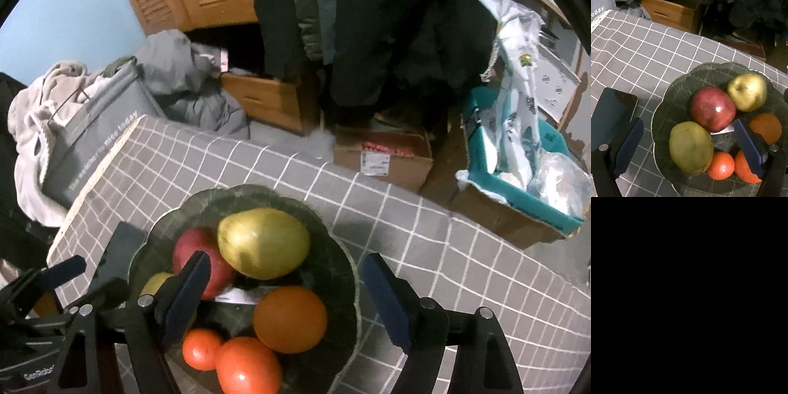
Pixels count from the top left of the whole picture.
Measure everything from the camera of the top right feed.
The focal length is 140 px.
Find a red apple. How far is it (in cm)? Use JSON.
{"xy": [713, 108], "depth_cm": 18.5}
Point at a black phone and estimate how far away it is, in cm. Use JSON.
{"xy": [609, 117], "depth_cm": 20.8}
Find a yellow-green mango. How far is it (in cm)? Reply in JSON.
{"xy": [691, 147], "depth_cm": 16.1}
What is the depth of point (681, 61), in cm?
28.6
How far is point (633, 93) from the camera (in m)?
0.247
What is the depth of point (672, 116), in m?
0.204
